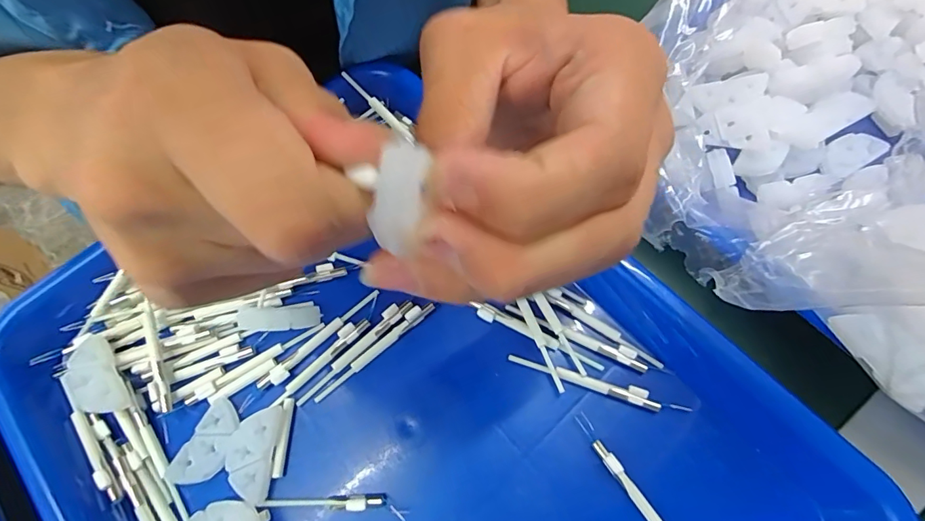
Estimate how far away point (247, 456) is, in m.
0.205
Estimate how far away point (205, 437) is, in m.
0.209
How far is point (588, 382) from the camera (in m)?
0.212
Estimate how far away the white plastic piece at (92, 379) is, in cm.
21.4
